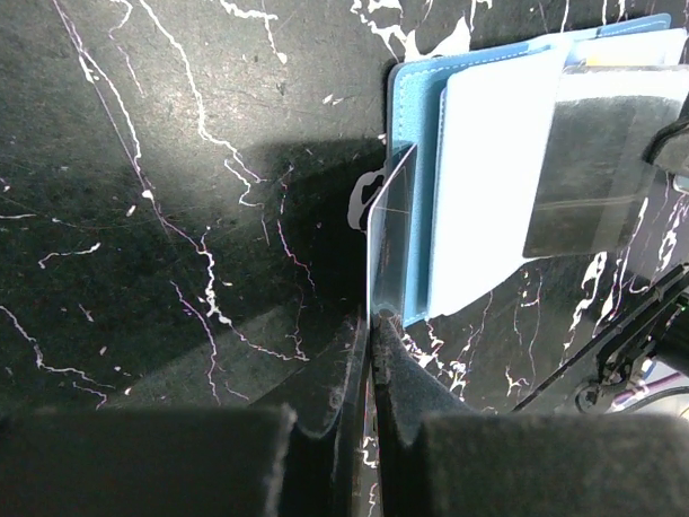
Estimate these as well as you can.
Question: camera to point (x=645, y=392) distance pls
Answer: roughly 0.460 m

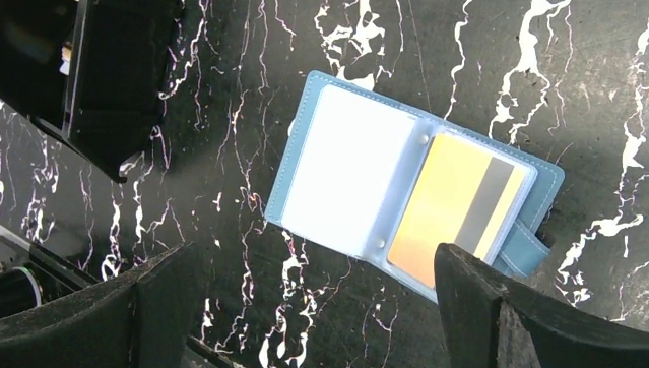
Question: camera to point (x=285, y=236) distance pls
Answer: roughly 0.327 m

